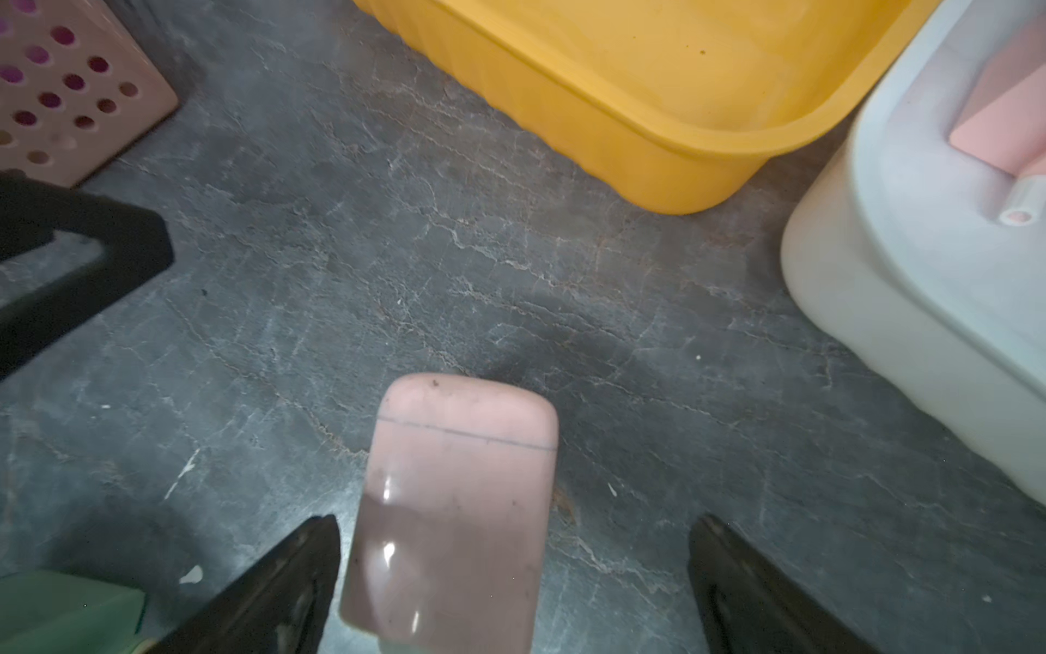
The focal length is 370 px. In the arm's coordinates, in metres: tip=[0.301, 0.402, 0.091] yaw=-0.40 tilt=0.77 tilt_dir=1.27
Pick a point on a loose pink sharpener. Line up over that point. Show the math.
Loose pink sharpener: pixel (452, 510)
Where the gripper would land: (514, 533)
Gap right in the picture ≈ -0.016 m
Gap up in the picture ≈ 0.005 m
Picture right, in the arm's axes = (cos(yaw), sin(yaw)) = (cos(-0.40), sin(-0.40)) = (0.921, -0.389)
Picture up, in the arm's axes = (-sin(yaw), cos(yaw)) = (0.389, 0.921)
Move = gap right × picture right + gap up × picture up = -0.016 × (0.921, -0.389) + 0.005 × (0.389, 0.921) = (-0.013, 0.011) m
Target = tip + move = (0.301, 0.402) + (-0.013, 0.011) = (0.288, 0.413) m
Distance to move = √((-0.013)² + 0.011²) = 0.017 m
Lined up before moving (within 0.02 m)? 0.017 < 0.02, so yes
